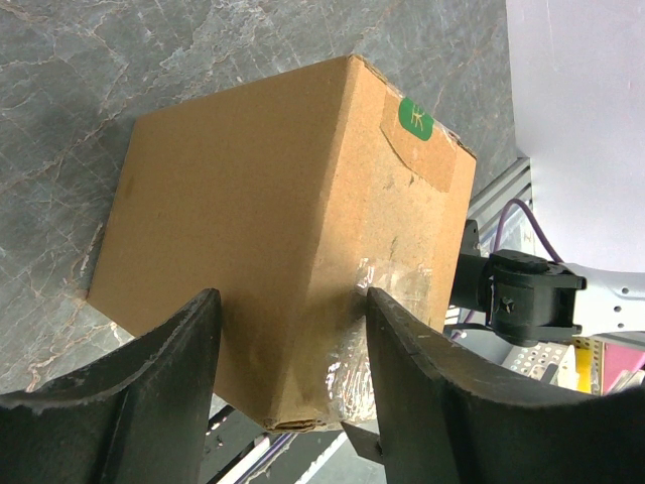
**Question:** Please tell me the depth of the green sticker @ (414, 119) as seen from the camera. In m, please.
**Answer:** 0.16

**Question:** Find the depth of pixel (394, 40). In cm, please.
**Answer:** 43

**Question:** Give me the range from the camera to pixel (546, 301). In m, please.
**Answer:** 0.42

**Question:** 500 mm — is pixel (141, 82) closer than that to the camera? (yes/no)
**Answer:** yes

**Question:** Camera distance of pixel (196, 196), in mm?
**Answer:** 180

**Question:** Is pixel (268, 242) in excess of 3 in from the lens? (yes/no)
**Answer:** yes

